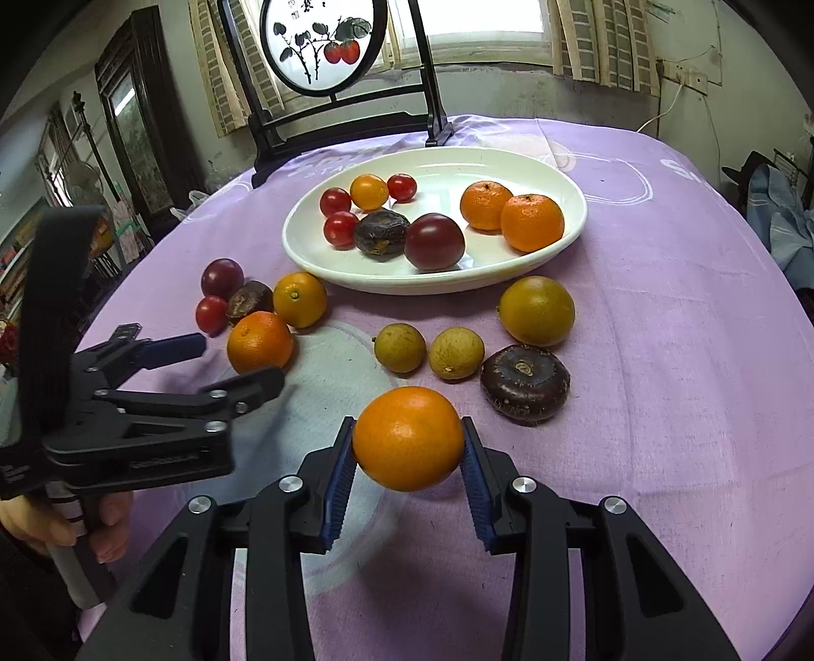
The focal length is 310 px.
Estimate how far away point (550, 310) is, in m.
0.14
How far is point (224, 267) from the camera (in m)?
0.23
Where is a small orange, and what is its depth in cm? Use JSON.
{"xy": [408, 438], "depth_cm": 9.4}
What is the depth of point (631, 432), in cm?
11.9
